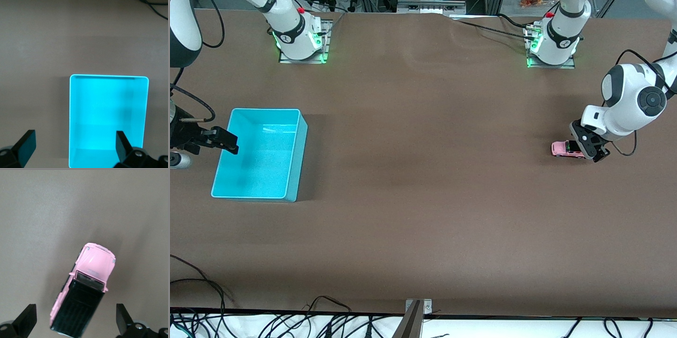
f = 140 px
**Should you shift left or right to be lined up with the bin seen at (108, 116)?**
right

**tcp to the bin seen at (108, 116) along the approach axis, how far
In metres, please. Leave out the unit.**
0.356

